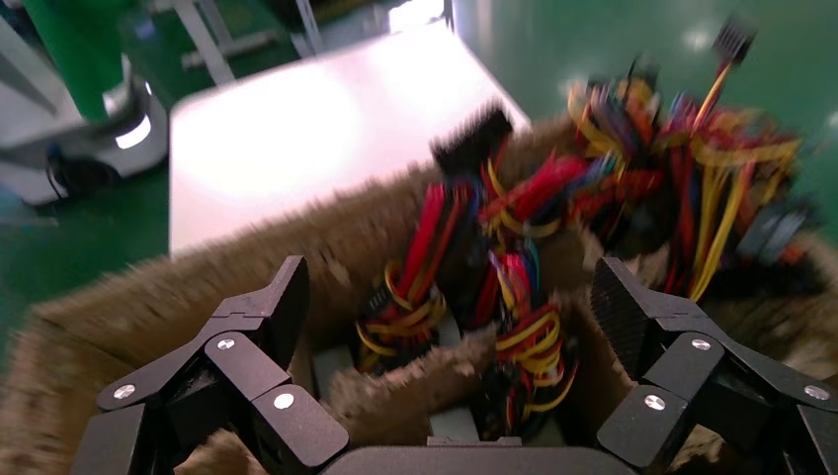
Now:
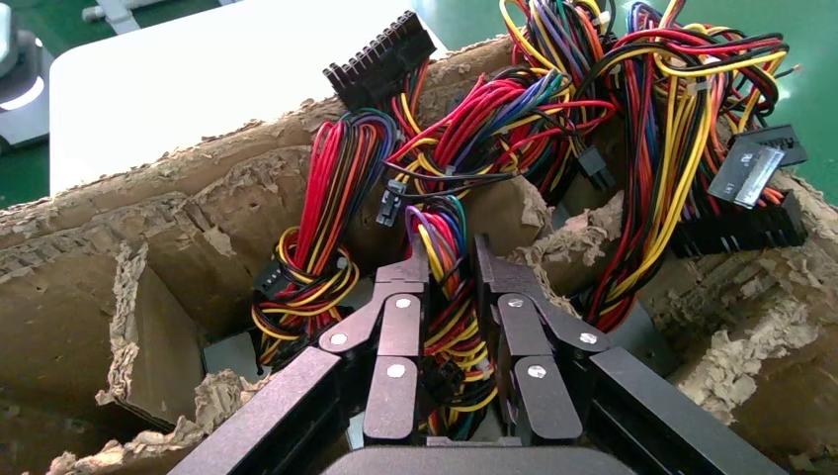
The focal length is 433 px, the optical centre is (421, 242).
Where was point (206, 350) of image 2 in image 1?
[315, 359]
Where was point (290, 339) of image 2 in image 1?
[389, 355]
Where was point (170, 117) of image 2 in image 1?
[267, 160]
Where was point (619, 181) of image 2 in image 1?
[665, 235]
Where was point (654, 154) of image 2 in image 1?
[694, 215]
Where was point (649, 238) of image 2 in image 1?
[690, 284]
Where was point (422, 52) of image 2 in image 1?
[502, 132]
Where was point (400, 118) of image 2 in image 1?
[486, 183]
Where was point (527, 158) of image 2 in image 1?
[589, 214]
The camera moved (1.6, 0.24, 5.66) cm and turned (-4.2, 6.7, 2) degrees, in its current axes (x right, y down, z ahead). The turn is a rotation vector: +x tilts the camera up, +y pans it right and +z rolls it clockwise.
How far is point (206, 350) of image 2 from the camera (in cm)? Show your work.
Match in image 1: (315, 359)
Lens distortion: small
With the camera's turn undone = (315, 359) rotated by (4.2, -6.7, -2) degrees = (266, 334)
Shift in x = 266 - 206 = 60 px
Pixels from centre = 266 - 421 = -155 px
Depth = (focal length × move right - pixels from centre × move ahead) / shift = (433 × 1.6 - (-155) × 5.66) / 60 = (692.8 - (-877.3)) / 60 = 1570.1 / 60 = 26.2 cm
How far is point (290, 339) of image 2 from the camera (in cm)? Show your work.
Match in image 1: (389, 355)
Lens distortion: small
With the camera's turn undone = (389, 355) rotated by (4.2, -6.7, -2) degrees = (342, 325)
Shift in x = 342 - 290 = 52 px
Pixels from centre = 342 - 421 = -79 px
Depth = (focal length × move right - pixels from centre × move ahead) / shift = (433 × 1.6 - (-79) × 5.66) / 52 = (692.8 - (-447.14)) / 52 = 1139.94 / 52 = 21.9 cm
